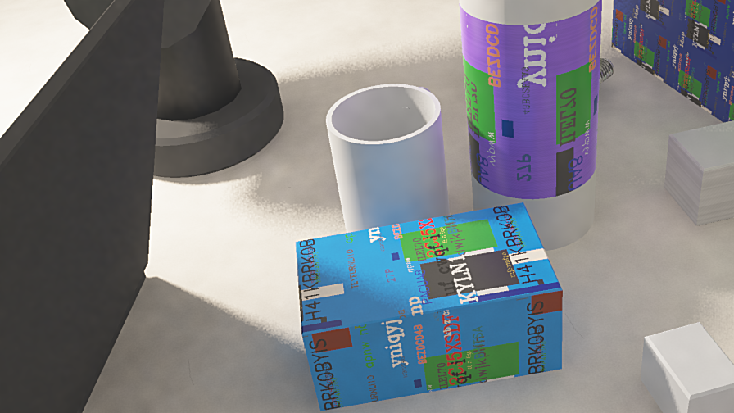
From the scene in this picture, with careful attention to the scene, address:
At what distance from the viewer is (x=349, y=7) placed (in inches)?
33.34

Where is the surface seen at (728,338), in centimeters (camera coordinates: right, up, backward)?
(18.9, -6.9, -44.7)

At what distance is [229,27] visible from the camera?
0.846 m

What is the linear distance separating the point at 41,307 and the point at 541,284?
0.227 metres

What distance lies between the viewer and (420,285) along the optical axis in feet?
1.396

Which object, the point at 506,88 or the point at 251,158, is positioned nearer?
the point at 506,88

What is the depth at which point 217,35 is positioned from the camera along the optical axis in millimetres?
619

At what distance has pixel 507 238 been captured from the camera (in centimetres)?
44.5

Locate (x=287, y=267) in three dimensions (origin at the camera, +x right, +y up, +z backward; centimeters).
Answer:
(-5.0, -3.8, -53.9)

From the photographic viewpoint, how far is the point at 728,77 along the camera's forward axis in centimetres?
58.3

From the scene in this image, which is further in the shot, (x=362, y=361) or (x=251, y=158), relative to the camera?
(x=251, y=158)

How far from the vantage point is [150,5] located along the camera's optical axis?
16.20 inches

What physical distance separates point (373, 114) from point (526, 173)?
103 mm

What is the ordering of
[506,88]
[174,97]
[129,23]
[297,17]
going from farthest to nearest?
[297,17] → [174,97] → [506,88] → [129,23]

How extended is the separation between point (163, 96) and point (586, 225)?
0.314 meters

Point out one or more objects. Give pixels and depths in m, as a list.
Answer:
- box (428, 306): 0.413 m
- mug (391, 165): 0.476 m

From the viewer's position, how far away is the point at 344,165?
1.605 feet

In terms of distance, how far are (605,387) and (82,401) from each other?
0.276m
